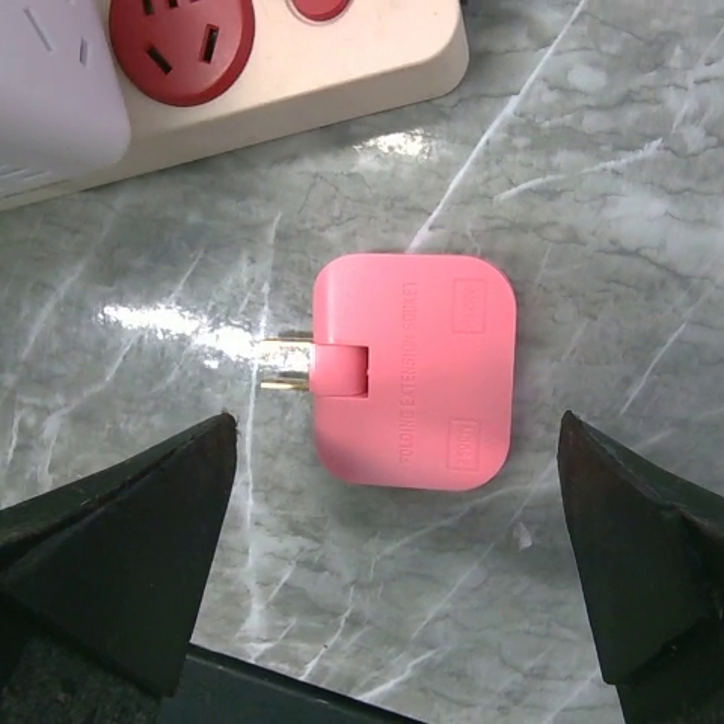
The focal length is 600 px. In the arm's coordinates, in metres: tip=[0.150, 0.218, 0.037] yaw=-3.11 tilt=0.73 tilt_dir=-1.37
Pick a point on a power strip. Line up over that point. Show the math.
Power strip: at (371, 61)
Where the gripper would land: (403, 417)
Gap right in the picture ~ -0.005 m
Gap up in the picture ~ 0.088 m
Picture right, in the arm's axes = (cos(yaw), sin(yaw)) = (cos(-3.11), sin(-3.11)) = (-1.000, -0.032)
Picture up, in the arm's axes = (-sin(yaw), cos(yaw)) = (0.032, -1.000)
Move = gap right * picture right + gap up * picture up = -0.005 * (-1.000, -0.032) + 0.088 * (0.032, -1.000) = (0.008, -0.088) m
Target = tip + move = (0.150, 0.218) + (0.008, -0.088) = (0.158, 0.130) m
Length of the move = sqrt(0.008**2 + (-0.088)**2) = 0.088 m
Lined up before moving (within 0.02 m)? 0.088 >= 0.02, so no
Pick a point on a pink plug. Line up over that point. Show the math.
Pink plug: at (411, 370)
Where the gripper would land: (403, 417)
Gap right in the picture ~ 0.001 m
Gap up in the picture ~ 0.013 m
Picture right, in the arm's axes = (cos(yaw), sin(yaw)) = (cos(-3.11), sin(-3.11)) = (-1.000, -0.032)
Picture up, in the arm's axes = (-sin(yaw), cos(yaw)) = (0.032, -1.000)
Move = gap right * picture right + gap up * picture up = 0.001 * (-1.000, -0.032) + 0.013 * (0.032, -1.000) = (-0.001, -0.013) m
Target = tip + move = (0.150, 0.218) + (-0.001, -0.013) = (0.149, 0.205) m
Length of the move = sqrt((-0.001)**2 + (-0.013)**2) = 0.013 m
Lined up before moving (within 0.02 m)? 0.013 < 0.02, so yes
